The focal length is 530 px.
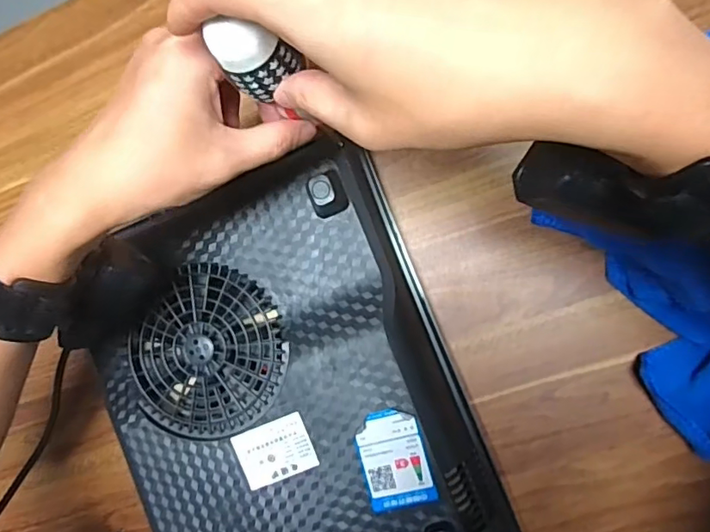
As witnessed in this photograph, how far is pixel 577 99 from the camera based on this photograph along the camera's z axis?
6.54 inches

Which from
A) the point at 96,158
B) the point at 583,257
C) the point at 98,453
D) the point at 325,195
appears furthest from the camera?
the point at 98,453

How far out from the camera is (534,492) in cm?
40.4

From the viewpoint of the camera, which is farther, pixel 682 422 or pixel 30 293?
pixel 682 422

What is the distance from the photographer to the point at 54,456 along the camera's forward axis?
46.3 cm

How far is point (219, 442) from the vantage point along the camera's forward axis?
38.4 cm

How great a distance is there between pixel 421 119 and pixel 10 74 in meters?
0.453

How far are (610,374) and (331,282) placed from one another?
21.4cm

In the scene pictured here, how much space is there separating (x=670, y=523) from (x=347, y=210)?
0.327 metres

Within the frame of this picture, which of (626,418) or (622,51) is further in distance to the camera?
(626,418)

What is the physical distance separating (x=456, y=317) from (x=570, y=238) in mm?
101

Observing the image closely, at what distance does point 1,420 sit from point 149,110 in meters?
0.198

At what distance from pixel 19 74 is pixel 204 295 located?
0.275 meters

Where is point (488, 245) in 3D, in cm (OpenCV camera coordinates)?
(10.0, -1.5, 40.6)

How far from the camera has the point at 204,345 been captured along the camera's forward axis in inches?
15.16

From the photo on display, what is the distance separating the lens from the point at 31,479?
1.514 feet

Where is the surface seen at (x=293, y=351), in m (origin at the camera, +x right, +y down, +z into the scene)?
(-0.044, 0.061, 0.378)

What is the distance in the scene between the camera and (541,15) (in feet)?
0.547

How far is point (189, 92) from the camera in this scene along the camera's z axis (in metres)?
0.253

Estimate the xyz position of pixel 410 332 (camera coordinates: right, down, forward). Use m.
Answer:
(0.040, 0.048, 0.387)

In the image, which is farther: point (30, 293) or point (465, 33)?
point (30, 293)

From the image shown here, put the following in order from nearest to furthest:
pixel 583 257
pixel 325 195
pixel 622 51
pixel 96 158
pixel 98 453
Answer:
pixel 622 51
pixel 96 158
pixel 325 195
pixel 583 257
pixel 98 453

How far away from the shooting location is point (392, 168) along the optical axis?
0.417 meters
